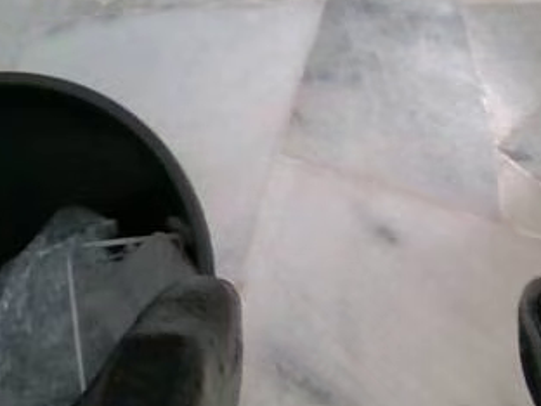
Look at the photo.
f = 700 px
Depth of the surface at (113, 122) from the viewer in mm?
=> 434 millimetres
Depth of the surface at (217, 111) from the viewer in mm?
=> 724 millimetres
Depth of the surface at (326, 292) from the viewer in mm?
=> 669 millimetres
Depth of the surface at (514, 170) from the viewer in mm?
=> 692 millimetres
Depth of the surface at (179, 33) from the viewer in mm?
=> 752 millimetres
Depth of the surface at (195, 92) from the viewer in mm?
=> 737 millimetres
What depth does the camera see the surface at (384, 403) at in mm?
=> 641 millimetres
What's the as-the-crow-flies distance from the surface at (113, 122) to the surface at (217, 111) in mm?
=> 297 millimetres
